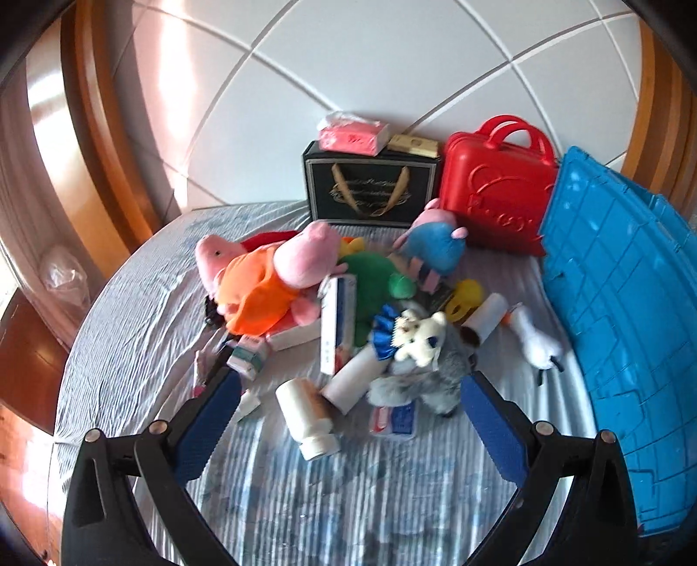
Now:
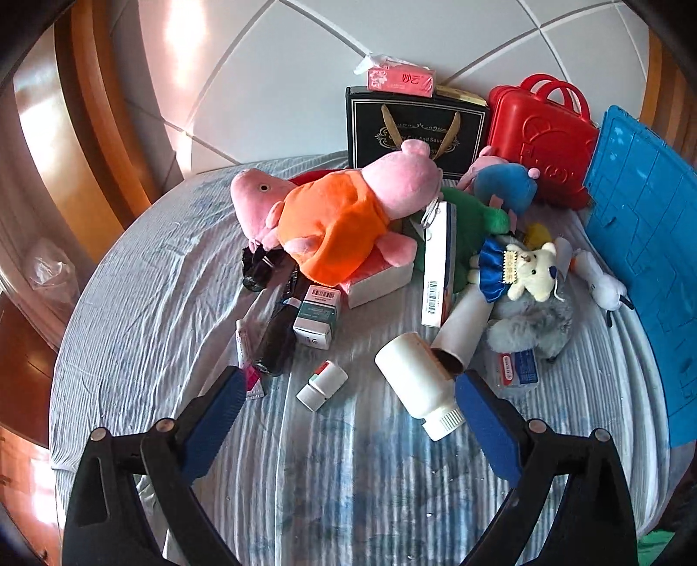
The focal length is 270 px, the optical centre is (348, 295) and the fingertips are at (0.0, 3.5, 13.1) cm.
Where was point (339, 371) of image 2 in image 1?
[252, 398]
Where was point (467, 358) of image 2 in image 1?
[347, 405]
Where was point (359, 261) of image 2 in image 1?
[275, 319]
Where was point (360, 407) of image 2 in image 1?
[265, 426]
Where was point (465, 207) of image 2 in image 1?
[374, 274]
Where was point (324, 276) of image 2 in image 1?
[247, 330]
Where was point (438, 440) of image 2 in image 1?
[313, 461]
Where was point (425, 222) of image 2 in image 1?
[321, 293]
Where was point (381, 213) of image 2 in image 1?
[285, 287]
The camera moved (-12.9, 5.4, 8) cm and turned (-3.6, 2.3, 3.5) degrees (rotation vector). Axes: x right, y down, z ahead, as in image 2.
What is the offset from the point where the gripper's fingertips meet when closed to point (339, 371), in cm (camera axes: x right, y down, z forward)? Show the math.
Same point in image 1: (252, 398)
Lens distortion: too large to triangulate
Depth ≈ 25.8 cm
Right of the camera ≈ -0.9 cm
Down from the camera ≈ 7.5 cm
From the fingertips = (right, down, depth) − fingertips = (-0.9, 7.5, 25.8) − (0.0, 3.5, 13.1) = (-0.9, 4.0, 12.7) cm
Between the fingers? no
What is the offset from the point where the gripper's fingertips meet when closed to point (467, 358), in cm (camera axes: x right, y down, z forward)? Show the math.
Same point in image 1: (347, 405)
Lens distortion: too large to triangulate
Depth ≈ 24.7 cm
Right of the camera ≈ 12.0 cm
Down from the camera ≈ 6.3 cm
From the fingertips = (right, down, depth) − fingertips = (12.0, 6.3, 24.7) − (0.0, 3.5, 13.1) = (12.0, 2.8, 11.6) cm
Between the fingers? no
